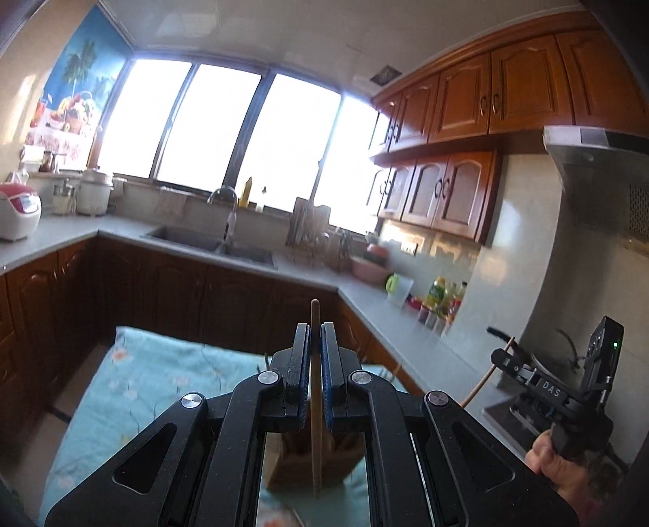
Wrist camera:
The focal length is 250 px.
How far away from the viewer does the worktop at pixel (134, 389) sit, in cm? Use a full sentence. Relative to the camera, the worktop at pixel (134, 389) sits at a depth of 35.3 centimetres.
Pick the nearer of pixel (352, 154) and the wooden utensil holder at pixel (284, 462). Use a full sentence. Of pixel (352, 154) and the wooden utensil holder at pixel (284, 462), nearest the camera position is the wooden utensil holder at pixel (284, 462).
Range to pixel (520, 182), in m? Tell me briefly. Pixel (520, 182) has a depth from the camera of 0.697 metres.
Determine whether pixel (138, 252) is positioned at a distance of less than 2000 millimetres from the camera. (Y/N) Y
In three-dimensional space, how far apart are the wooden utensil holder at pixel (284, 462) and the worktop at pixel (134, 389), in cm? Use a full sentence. The distance of the wooden utensil holder at pixel (284, 462) from the worktop at pixel (134, 389) is about 33.0 centimetres.
